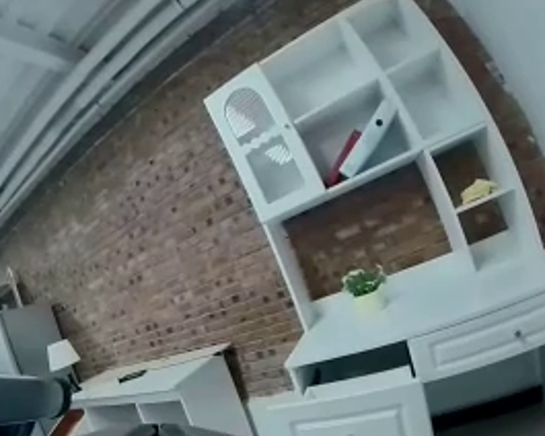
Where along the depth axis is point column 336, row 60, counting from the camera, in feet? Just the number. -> 5
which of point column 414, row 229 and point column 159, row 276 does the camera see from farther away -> point column 159, row 276
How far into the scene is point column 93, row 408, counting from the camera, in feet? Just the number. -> 5
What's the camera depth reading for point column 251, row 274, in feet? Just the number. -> 6
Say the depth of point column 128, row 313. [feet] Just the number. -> 6
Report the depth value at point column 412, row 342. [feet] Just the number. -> 3
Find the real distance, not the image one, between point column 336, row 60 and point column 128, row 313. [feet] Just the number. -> 7
